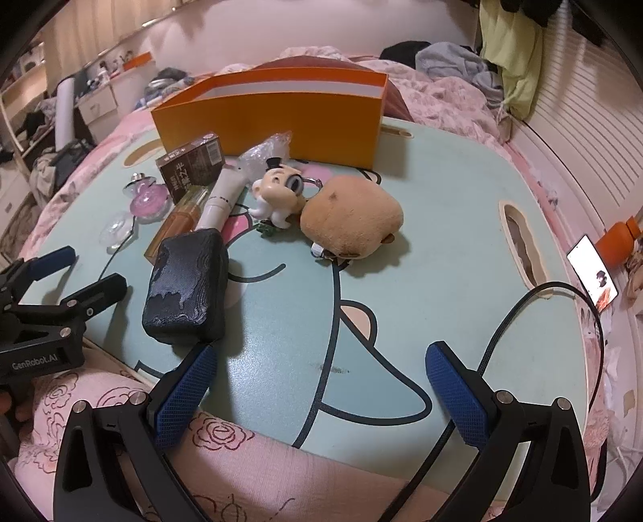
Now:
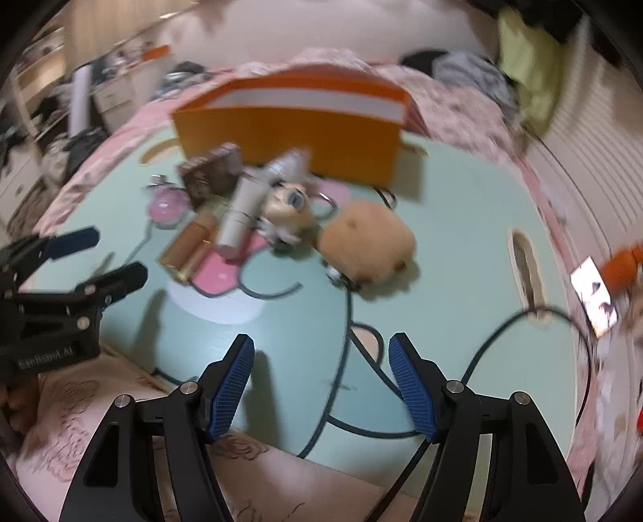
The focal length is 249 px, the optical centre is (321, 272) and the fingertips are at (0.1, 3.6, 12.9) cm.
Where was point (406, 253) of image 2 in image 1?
[393, 224]
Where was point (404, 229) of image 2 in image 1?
[389, 200]
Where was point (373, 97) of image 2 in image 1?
[354, 83]
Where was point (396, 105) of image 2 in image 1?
[377, 87]
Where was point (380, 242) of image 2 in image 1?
[364, 213]
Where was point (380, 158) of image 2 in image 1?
[362, 138]
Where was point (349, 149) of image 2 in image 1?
[330, 130]
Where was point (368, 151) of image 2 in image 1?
[350, 130]
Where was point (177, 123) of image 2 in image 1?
[157, 119]
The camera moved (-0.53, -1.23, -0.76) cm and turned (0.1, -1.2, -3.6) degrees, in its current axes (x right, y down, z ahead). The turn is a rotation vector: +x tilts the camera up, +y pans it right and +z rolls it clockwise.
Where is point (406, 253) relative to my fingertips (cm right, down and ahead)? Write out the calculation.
Same point in image 1: (393, 224)
Lens distortion: small
Corrected for the turn = (393, 224) rotated by (-0.1, 1.2, 3.6) degrees = (402, 229)
Shift in y = 229 − 253 = -24 px
Pixels from centre = 229 − 272 = -43 px
Depth = (focal length × move down − pixels from centre × move ahead) ÷ shift = (249 × (-1.23) − (-43) × (-0.76)) ÷ (-24) = (-306.27 − 32.68) ÷ (-24) = -338.95 ÷ (-24) = 14.1 cm
Right of the camera ≈ 5.0 cm
Down from the camera ≈ -1.1 cm
From the fingertips = (right, down, depth) − fingertips = (5.0, -1.1, 14.1) − (0.1, 3.6, 12.9) = (4.9, -4.7, 1.2) cm
Between the fingers? no
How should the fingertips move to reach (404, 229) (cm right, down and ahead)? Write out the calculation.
Same point in image 1: (389, 200)
Lens distortion: too large to triangulate
Depth ≈ 13.7 cm
Right of the camera ≈ 4.8 cm
Down from the camera ≈ -2.5 cm
From the fingertips = (right, down, depth) − fingertips = (4.8, -2.5, 13.7) − (0.1, 3.6, 12.9) = (4.7, -6.1, 0.8) cm
Between the fingers? no
